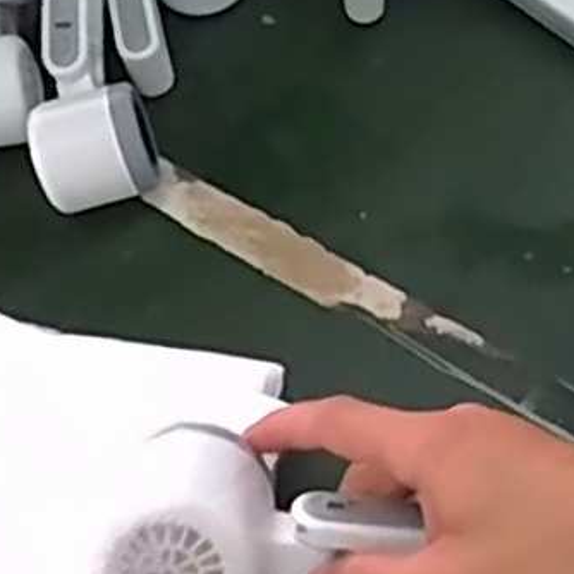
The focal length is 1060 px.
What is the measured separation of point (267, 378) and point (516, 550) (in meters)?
0.172

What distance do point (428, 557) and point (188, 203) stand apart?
27.8 cm

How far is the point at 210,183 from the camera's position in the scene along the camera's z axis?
580 millimetres

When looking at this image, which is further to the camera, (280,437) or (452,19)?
(452,19)

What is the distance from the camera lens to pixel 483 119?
1.875ft

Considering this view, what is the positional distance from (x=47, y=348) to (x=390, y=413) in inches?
7.42

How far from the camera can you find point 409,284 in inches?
21.02

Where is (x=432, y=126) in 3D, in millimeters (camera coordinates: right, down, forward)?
(79, -88, 573)

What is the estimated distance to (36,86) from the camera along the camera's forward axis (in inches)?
22.87

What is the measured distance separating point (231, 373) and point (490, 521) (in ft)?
0.563

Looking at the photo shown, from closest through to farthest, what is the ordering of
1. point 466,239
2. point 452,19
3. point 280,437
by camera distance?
point 280,437, point 466,239, point 452,19

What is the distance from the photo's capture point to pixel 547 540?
34.4 centimetres

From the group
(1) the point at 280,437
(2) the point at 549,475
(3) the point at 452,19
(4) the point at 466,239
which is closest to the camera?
(2) the point at 549,475

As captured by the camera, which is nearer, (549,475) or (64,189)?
(549,475)

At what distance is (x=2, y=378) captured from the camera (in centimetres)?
49.2

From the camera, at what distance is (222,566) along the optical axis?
1.214 ft

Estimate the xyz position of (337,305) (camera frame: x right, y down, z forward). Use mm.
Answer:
(26, 9, 538)

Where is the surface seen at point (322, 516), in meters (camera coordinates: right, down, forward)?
(0.013, 0.079, 0.381)

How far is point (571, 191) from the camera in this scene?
1.817 feet

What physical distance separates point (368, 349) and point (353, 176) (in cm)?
9.9

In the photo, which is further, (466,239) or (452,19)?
(452,19)

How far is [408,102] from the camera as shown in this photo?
58.4 cm

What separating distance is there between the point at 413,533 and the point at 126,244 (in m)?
0.259
